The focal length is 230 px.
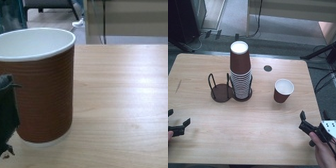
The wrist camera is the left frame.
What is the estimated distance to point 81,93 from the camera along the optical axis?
0.350 meters

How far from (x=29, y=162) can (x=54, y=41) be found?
129 mm

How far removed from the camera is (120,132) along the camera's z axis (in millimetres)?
267

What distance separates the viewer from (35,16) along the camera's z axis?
3.603 metres

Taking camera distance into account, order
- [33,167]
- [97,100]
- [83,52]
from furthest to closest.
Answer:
1. [83,52]
2. [97,100]
3. [33,167]

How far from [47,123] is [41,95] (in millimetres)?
38

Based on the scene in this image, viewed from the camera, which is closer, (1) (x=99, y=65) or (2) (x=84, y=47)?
(1) (x=99, y=65)

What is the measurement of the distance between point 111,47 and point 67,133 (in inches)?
11.06

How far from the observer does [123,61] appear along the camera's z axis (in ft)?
1.437

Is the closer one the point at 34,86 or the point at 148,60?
the point at 34,86

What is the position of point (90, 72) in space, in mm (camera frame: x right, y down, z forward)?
(13, -20, 406)

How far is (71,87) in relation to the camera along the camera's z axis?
0.248 meters

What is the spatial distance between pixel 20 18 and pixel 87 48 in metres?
1.776

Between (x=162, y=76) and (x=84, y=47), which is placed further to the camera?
(x=84, y=47)

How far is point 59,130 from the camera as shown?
25.4 centimetres

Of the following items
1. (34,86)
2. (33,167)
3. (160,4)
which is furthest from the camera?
(160,4)

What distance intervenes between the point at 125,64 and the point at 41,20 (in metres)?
3.145

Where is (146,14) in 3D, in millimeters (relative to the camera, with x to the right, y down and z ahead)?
(413, -461, 1468)

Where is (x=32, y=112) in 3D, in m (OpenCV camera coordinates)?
(-0.048, 0.026, 0.229)

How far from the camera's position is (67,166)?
0.233 metres

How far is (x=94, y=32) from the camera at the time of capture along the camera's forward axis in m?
1.589

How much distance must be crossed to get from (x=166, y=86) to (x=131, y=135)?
0.123 m

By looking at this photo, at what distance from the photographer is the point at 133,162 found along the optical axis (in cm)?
22.9
